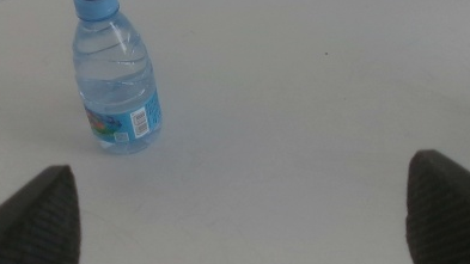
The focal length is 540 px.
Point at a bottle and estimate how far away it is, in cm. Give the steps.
Position in the image: (113, 62)
Edge pixels: (75, 77), (148, 59)
Apparent span = sqrt((148 - 75)**2 + (77 - 59)**2) = 75 px
Physical span ~ 6.0 cm
Distance from the camera = focal length * physical span / apparent span = 540 * 6.0 / 75 = 43.2 cm
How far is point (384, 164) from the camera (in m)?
0.471
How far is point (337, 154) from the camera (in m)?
0.480
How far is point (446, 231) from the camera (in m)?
0.101
